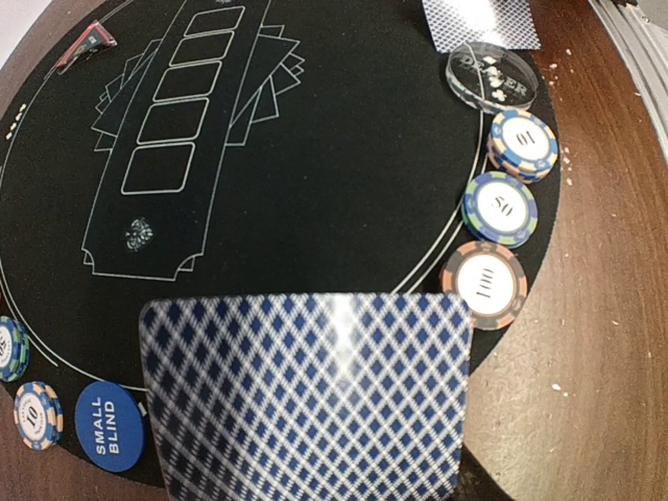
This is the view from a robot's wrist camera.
Prompt: how far away is the point at <198, 182> from the camera in this shot
In millimeters, please. Digits only.
Response: 178

Prompt: How far is the point at <198, 182> away from the point at <124, 12> in millimeters? Digits only.
Response: 259

Prompt: Which of the two, the point at <124, 12> or the point at <352, 232>, is further from the camera?
Response: point at <124, 12>

Prompt: Does the point at <110, 106> appear closer to the camera than the point at <602, 427> in this picture?
Response: No.

Prompt: If I'm looking through this camera, how far away is the point at <116, 185> in millimeters? Digits only.
Response: 182

Prompt: The point at <271, 162> — depth in millimeters? Digits only.
Response: 179

